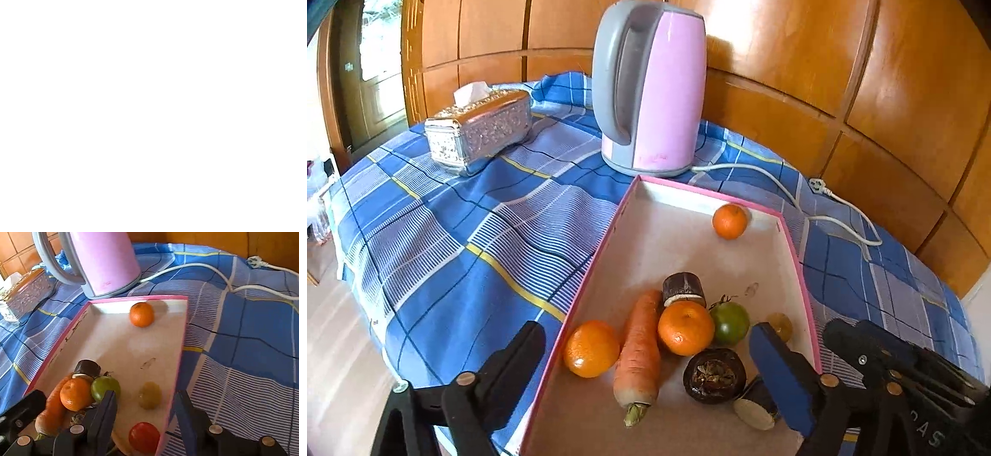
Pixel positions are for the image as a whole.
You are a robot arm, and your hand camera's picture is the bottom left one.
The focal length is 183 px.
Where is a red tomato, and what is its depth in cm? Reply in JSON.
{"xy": [144, 437], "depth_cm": 14.6}
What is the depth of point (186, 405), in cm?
9.9
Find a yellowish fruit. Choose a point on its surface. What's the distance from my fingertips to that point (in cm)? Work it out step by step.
Where the fingertips would meet: pixel (147, 395), depth: about 12.9 cm
Yellowish fruit: pixel (149, 395), depth: about 17.7 cm
Forward = object depth - fingertip depth = 17.7 - 12.9 = 4.8 cm
Right of the fingertips: about 0.3 cm
Down from the fingertips: about 1.3 cm
Straight-line distance = sqrt(forward^2 + right^2 + down^2) = sqrt(4.8^2 + 0.3^2 + 1.3^2) = 5.0 cm
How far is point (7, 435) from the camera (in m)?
0.072
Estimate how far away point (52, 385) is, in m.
0.232
